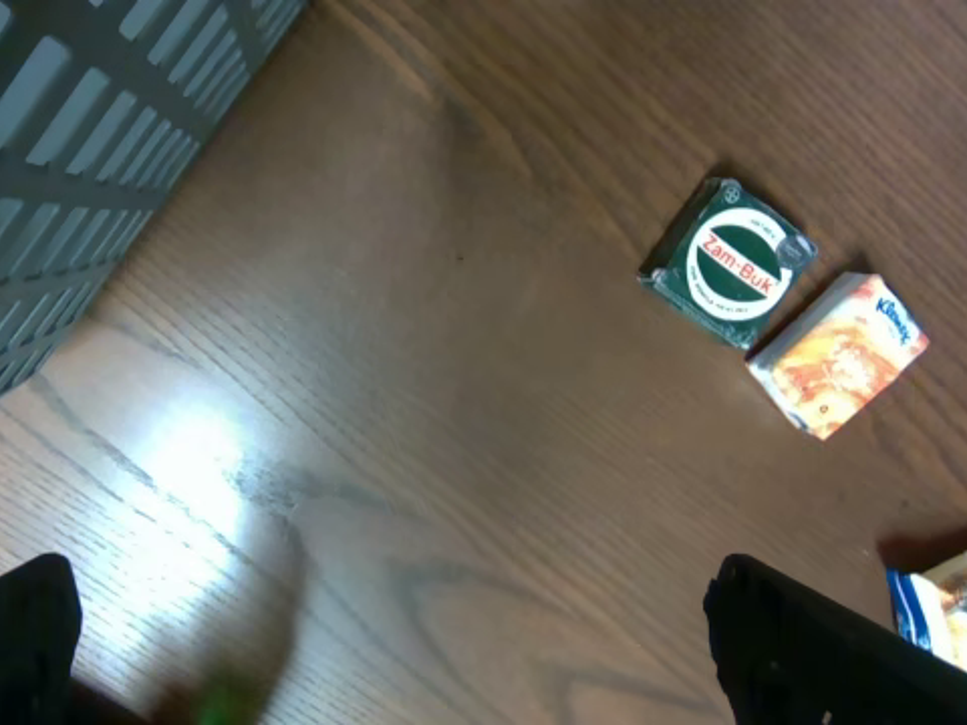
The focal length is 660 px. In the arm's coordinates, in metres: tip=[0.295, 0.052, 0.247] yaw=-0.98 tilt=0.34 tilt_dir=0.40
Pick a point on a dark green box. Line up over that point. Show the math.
Dark green box: at (726, 264)
Going straight down, the gripper lands at: (353, 368)
Offset right in the picture ≈ 0.186 m
Offset up in the picture ≈ 0.056 m
Picture right, in the arm's axes = (cos(yaw), sin(yaw)) = (cos(-0.98), sin(-0.98)) = (0.557, -0.830)
Picture up, in the arm's axes = (-sin(yaw), cos(yaw)) = (0.830, 0.557)
Move = offset right · picture right + offset up · picture up = 0.186 · (0.557, -0.830) + 0.056 · (0.830, 0.557) = (0.150, -0.123) m
Goal = tip + move = (0.295, 0.052) + (0.150, -0.123) = (0.445, -0.071) m
Length of the move = √(0.150² + (-0.123)²) = 0.194 m
Lined up before moving (within 0.02 m)? 0.194 ≥ 0.02, so no
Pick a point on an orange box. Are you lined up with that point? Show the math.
Orange box: at (837, 355)
Going straight down, the gripper lands at: (353, 368)
Offset right in the picture ≈ 0.245 m
Offset up in the picture ≈ 0.012 m
Picture right, in the arm's axes = (cos(yaw), sin(yaw)) = (cos(-0.98), sin(-0.98)) = (0.557, -0.830)
Picture up, in the arm's axes = (-sin(yaw), cos(yaw)) = (0.830, 0.557)
Move = offset right · picture right + offset up · picture up = 0.245 · (0.557, -0.830) + 0.012 · (0.830, 0.557) = (0.146, -0.197) m
Goal = tip + move = (0.295, 0.052) + (0.146, -0.197) = (0.441, -0.145) m
Length of the move = √(0.146² + (-0.197)²) = 0.245 m
Lined up (within 0.02 m)? 0.245 ≥ 0.02, so no
